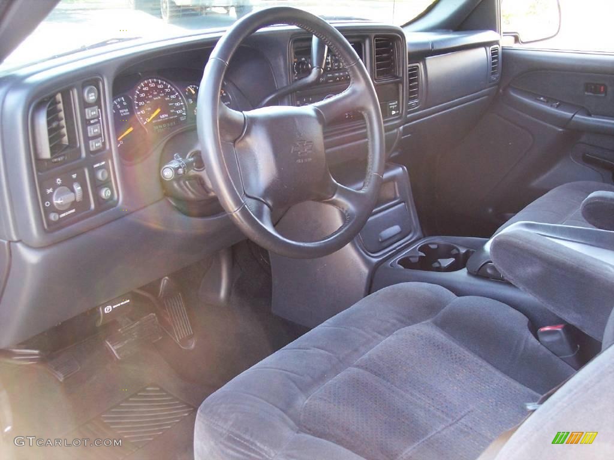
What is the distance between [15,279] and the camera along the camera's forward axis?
1402mm

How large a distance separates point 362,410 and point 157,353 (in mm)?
1092

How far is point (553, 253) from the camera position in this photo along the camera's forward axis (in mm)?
1204

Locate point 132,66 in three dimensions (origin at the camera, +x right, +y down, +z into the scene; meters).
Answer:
(-0.41, -0.38, 1.53)

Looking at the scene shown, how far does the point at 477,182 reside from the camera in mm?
3119

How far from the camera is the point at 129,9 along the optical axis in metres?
1.70

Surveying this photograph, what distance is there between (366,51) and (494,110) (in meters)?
1.15

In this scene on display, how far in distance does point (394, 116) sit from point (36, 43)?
50.3 inches

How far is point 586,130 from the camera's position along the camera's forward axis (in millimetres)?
2836

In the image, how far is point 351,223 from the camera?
1603 millimetres

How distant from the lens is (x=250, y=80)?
183cm

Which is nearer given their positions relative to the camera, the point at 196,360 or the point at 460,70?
the point at 196,360

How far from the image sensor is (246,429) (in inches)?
46.6

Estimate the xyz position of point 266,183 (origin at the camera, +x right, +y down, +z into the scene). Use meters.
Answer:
(-0.09, -0.10, 1.47)

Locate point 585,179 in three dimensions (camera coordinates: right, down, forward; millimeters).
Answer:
(1216, -219, 2875)

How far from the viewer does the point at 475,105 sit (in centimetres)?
291

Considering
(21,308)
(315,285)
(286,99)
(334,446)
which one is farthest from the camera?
(315,285)

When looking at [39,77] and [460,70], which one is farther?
[460,70]

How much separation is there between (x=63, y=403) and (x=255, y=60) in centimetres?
111

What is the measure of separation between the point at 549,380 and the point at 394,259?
95 cm

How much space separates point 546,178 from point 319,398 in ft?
6.95

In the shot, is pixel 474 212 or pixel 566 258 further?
pixel 474 212

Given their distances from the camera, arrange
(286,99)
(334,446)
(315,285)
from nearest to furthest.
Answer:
(334,446)
(286,99)
(315,285)
